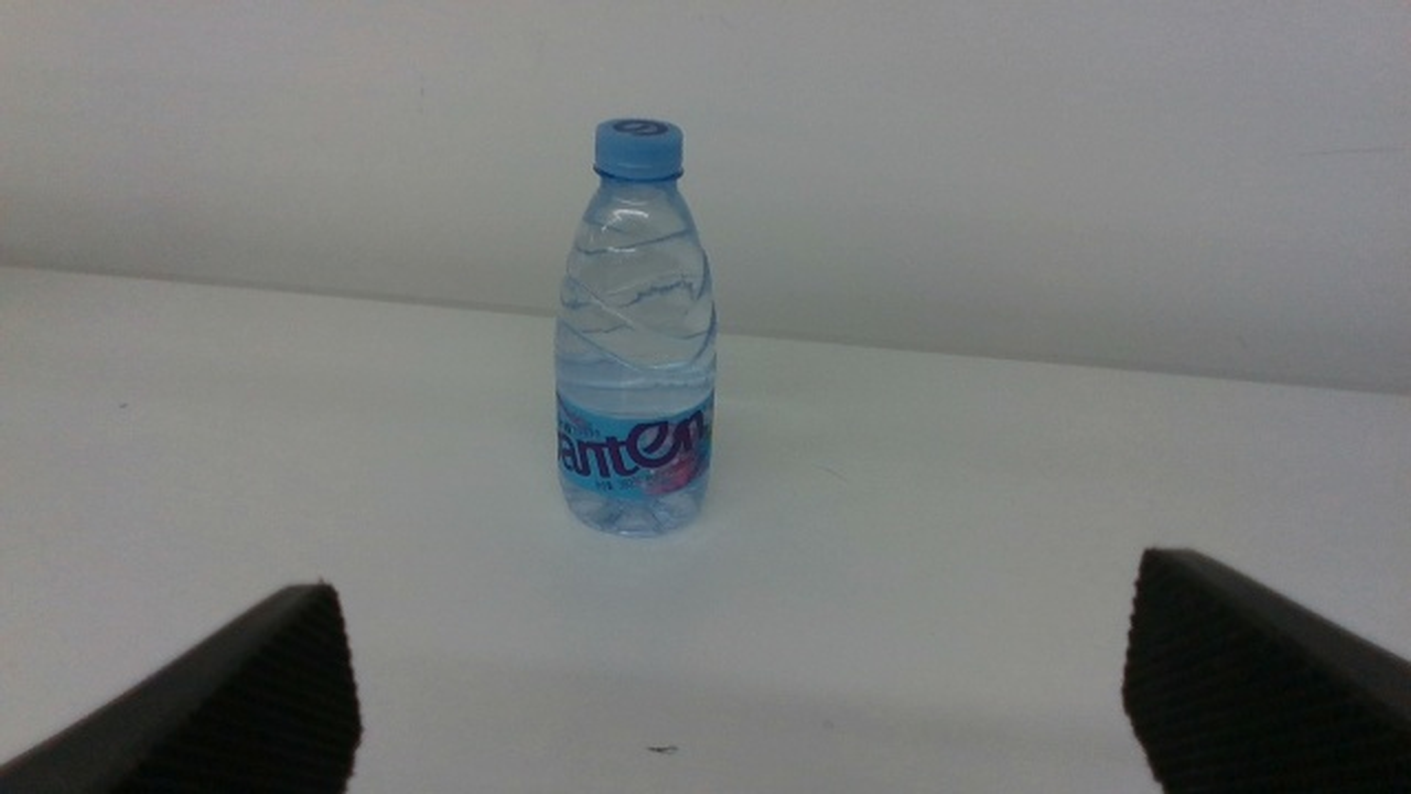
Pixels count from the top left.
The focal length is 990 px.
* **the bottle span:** 162mm.
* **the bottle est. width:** 60mm.
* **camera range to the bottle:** 358mm.
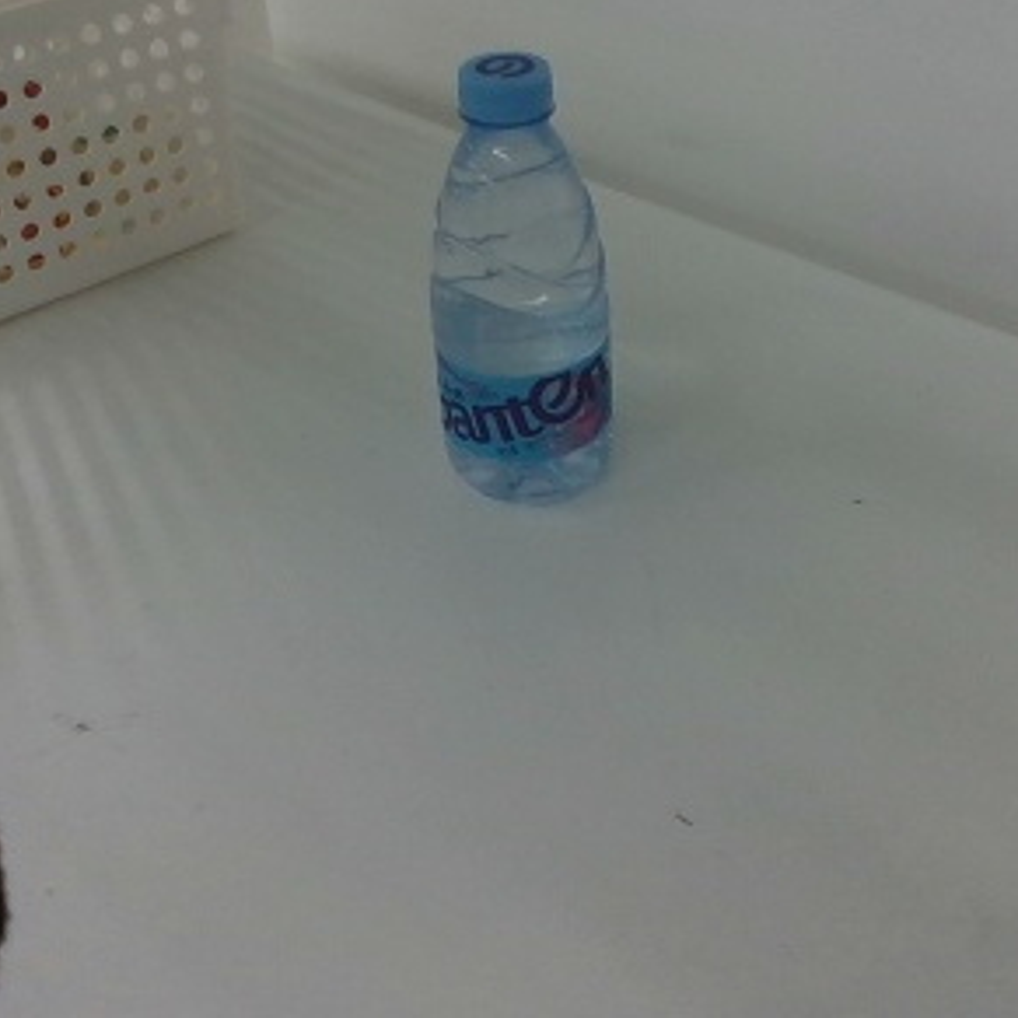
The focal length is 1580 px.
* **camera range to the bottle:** 544mm.
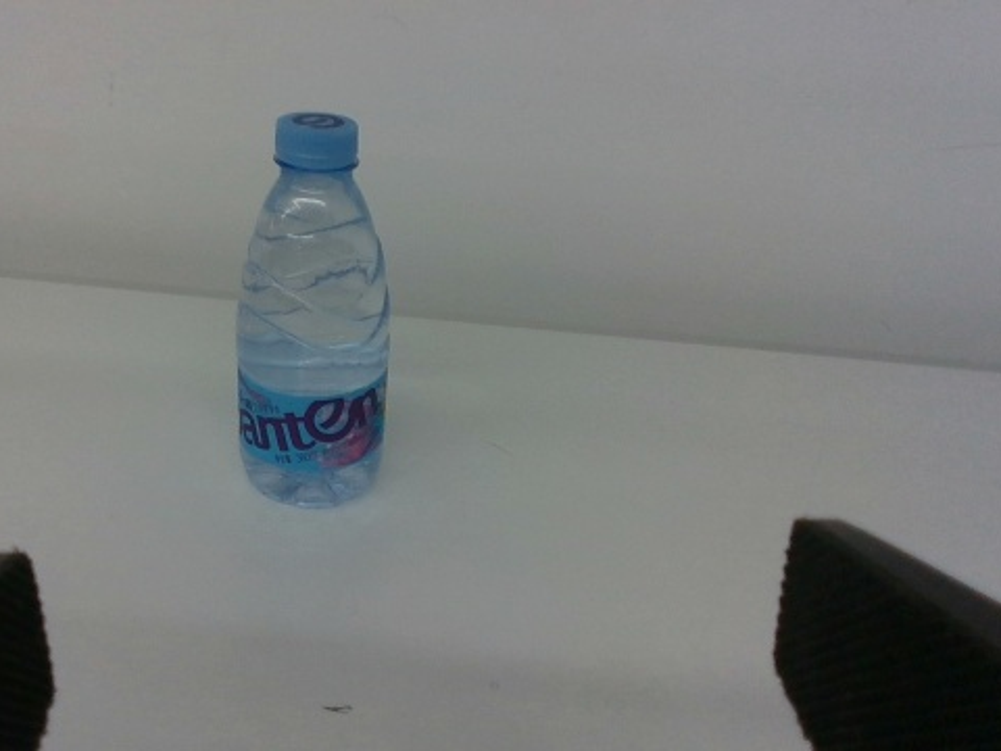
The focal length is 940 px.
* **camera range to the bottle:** 358mm.
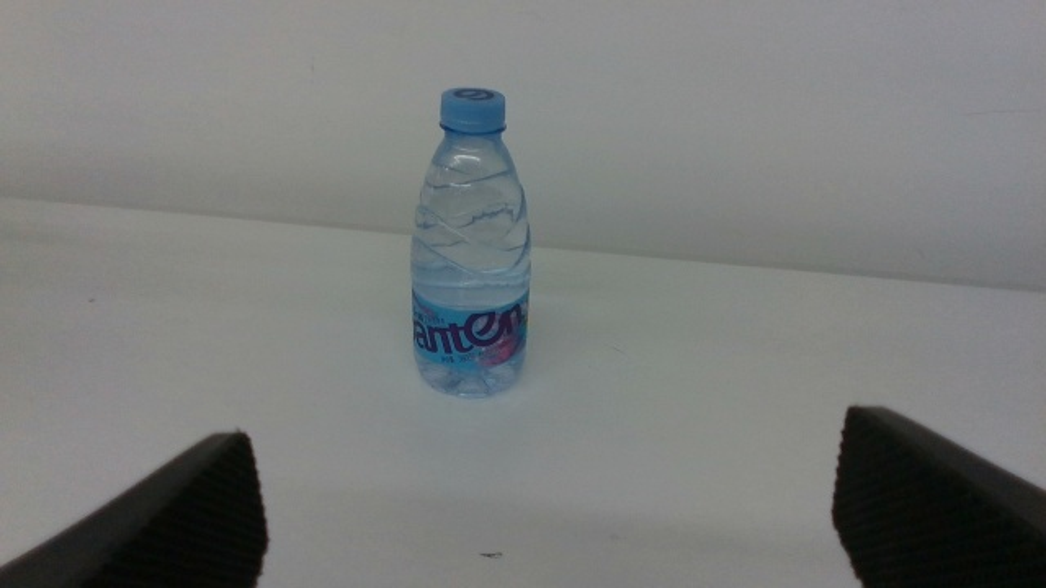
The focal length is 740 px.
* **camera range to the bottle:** 357mm.
